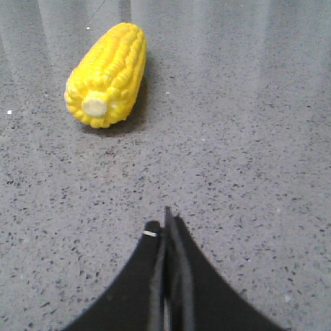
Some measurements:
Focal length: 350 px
Input: How far must the end effector travel sideways and vertically to aim directly at the corn @ 109,74? No need to be exact.
Output: left by 4 cm, then up by 3 cm
Input: tcp to the corn @ 109,74 along the approach axis, how far
No need to be exact.
Output: 14 cm
